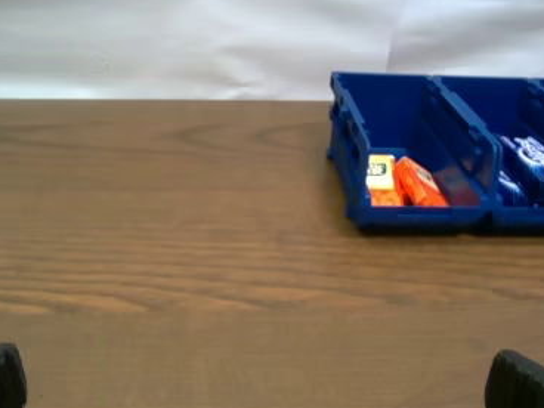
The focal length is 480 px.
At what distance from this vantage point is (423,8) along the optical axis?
0.56 m

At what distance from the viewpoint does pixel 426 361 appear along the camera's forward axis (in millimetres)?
297

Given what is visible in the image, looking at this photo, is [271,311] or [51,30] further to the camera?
[51,30]

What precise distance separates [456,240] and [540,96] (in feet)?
0.56

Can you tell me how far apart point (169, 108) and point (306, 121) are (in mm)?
168

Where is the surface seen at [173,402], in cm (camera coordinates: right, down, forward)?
(-5.4, 10.9, 26.1)

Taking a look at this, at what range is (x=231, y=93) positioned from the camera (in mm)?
605

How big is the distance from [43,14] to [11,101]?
117 millimetres

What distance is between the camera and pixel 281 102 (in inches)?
24.06

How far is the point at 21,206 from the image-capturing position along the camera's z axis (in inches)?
15.71

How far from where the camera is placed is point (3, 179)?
0.43 m

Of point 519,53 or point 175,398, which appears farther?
point 519,53

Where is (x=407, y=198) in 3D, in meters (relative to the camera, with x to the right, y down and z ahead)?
(0.111, -0.004, 0.402)

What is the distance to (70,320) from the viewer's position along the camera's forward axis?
303 millimetres

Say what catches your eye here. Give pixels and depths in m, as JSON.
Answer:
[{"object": "tray", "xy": [352, 155], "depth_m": 0.397}]

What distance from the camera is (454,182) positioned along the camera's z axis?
1.334 feet

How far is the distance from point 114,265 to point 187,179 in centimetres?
12.9

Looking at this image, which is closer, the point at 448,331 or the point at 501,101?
the point at 448,331
